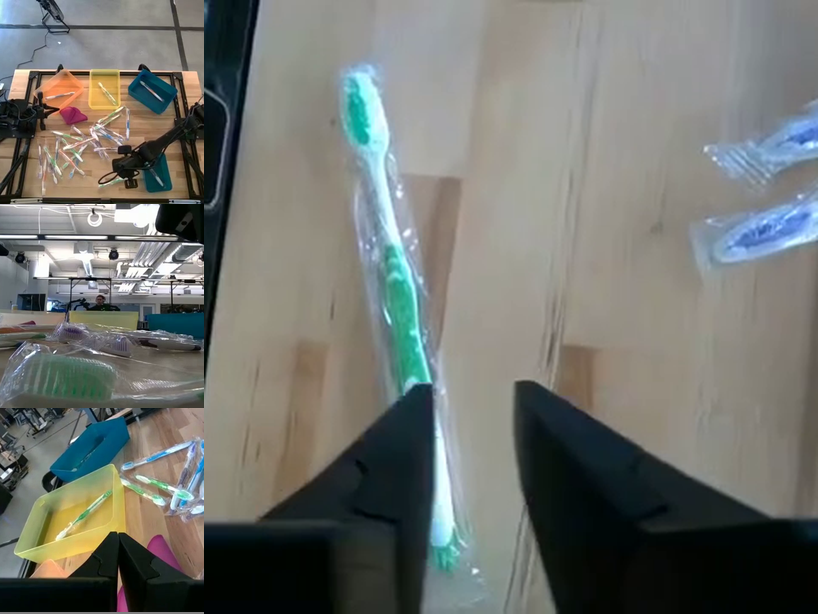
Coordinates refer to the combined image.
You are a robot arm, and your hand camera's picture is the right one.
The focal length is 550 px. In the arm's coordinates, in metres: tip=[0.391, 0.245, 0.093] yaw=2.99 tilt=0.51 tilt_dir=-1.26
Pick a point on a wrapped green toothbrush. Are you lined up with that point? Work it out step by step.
Wrapped green toothbrush: pixel (394, 290)
Where the gripper would land: (521, 381)
Offset right in the picture ≈ -0.044 m
Offset up in the picture ≈ 0.033 m
Picture right, in the arm's axes = (cos(yaw), sin(yaw)) = (cos(2.99), sin(2.99)) = (-0.989, 0.151)
Picture up, in the arm's axes = (-sin(yaw), cos(yaw)) = (-0.151, -0.989)
Move = offset right * picture right + offset up * picture up = -0.044 * (-0.989, 0.151) + 0.033 * (-0.151, -0.989) = (0.039, -0.039) m
Target = tip + move = (0.391, 0.245) + (0.039, -0.039) = (0.430, 0.206) m
Length of the move = sqrt(0.039^2 + (-0.039)^2) = 0.055 m
Lined up (within 0.02 m)? 0.055 >= 0.02, so no
